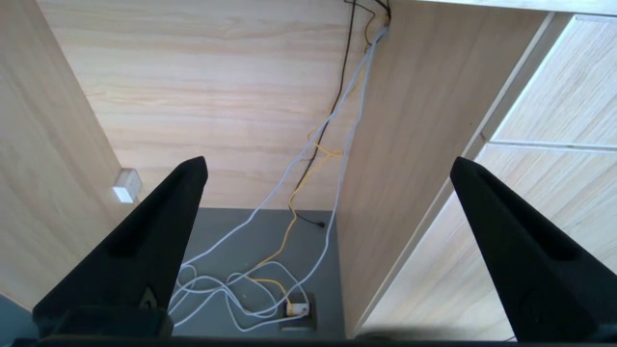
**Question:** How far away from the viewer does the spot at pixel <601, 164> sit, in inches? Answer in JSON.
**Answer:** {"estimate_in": 13.9}

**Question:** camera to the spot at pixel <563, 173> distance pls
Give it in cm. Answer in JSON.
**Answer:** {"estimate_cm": 36.3}

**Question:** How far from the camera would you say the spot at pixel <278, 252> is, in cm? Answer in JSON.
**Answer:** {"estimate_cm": 107.7}

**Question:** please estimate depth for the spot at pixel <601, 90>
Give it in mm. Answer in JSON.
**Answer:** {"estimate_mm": 281}

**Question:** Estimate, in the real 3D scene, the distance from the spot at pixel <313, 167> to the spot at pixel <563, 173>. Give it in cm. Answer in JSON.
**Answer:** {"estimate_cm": 70.7}

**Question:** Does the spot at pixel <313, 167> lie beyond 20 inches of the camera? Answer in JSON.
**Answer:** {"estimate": true}

